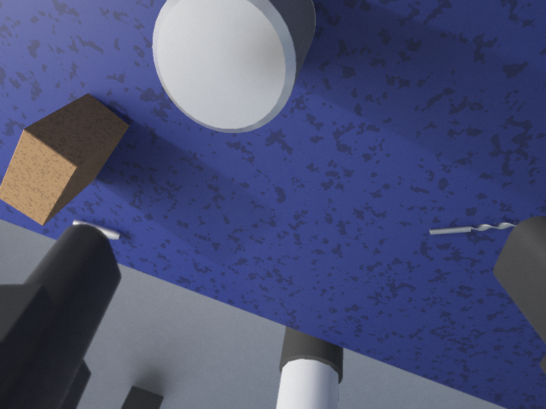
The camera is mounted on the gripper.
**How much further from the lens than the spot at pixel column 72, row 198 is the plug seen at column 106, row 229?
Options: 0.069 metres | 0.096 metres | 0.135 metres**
0.069 metres

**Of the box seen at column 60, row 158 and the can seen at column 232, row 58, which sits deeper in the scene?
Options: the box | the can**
the box

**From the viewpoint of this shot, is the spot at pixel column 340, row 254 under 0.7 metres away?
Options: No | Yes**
Yes

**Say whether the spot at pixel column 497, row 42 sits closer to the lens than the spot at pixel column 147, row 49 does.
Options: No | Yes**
Yes

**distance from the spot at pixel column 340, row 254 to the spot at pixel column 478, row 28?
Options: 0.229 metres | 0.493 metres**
0.229 metres

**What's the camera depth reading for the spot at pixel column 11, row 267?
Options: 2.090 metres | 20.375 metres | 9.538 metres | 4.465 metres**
2.090 metres

